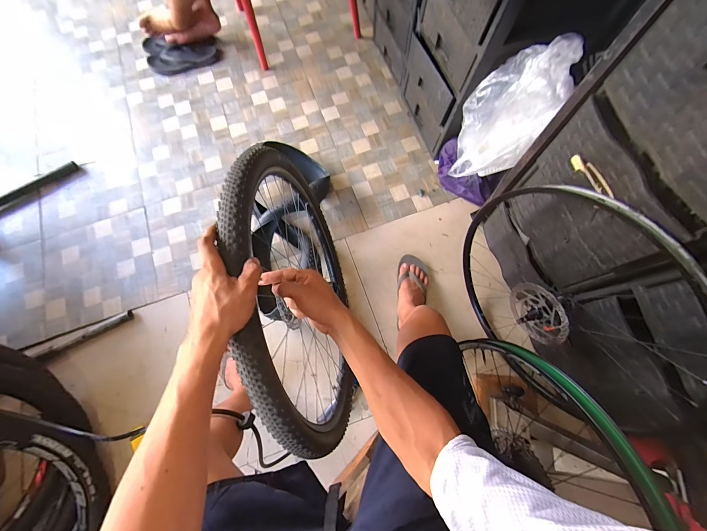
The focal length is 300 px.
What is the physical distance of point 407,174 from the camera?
1.19 m

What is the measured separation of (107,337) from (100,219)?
46.6cm

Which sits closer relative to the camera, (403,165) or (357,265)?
(357,265)

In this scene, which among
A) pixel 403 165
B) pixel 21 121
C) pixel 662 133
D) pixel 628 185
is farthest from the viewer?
pixel 21 121

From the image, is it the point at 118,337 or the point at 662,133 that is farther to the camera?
the point at 118,337

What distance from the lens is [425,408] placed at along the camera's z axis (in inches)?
15.58

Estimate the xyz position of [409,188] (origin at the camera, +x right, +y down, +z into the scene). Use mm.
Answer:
(219, -302, 1175)

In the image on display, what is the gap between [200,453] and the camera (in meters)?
0.30

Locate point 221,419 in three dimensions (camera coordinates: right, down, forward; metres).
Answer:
(-0.280, 0.327, 0.634)

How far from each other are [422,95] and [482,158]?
0.42 meters

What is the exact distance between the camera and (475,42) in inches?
30.74

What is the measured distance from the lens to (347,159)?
122.6cm

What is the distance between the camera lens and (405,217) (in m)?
1.14

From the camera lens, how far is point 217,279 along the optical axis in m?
0.36

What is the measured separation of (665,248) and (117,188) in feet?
5.45

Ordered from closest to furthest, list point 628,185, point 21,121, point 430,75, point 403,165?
1. point 628,185
2. point 430,75
3. point 403,165
4. point 21,121

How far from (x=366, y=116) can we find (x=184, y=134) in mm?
784

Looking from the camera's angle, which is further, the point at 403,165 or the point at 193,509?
the point at 403,165

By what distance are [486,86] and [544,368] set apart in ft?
2.25

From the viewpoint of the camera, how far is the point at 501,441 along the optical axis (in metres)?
0.66

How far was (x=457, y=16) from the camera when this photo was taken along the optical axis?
0.82 m

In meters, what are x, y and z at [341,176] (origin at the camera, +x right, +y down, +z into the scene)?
(-0.047, -0.357, 1.203)

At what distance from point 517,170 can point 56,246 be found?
1.64m
